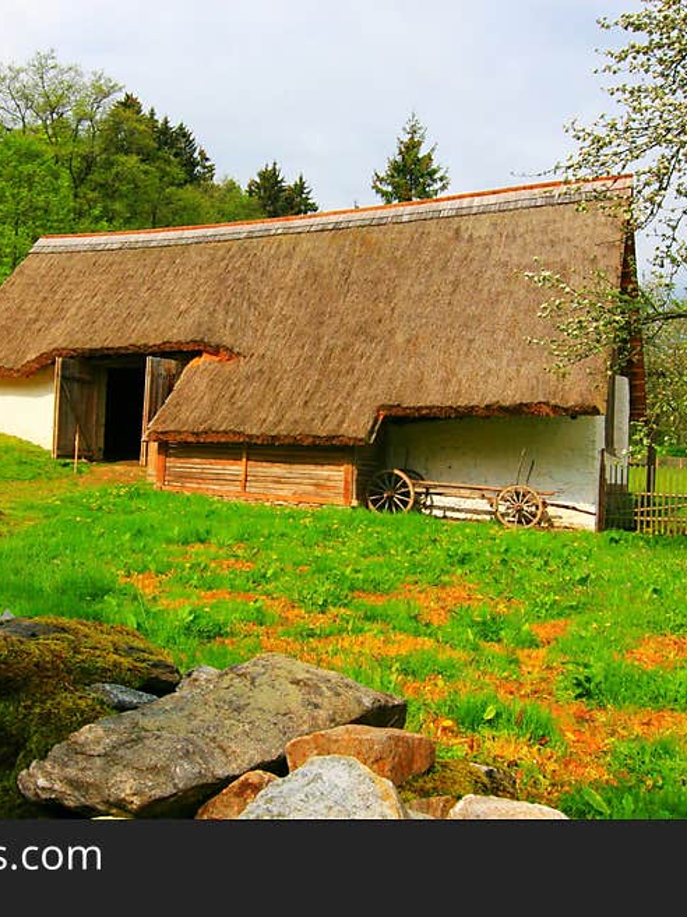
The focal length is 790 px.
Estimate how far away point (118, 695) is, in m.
3.719
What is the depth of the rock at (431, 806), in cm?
299.4
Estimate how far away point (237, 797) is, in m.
2.953
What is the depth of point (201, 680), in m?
4.203
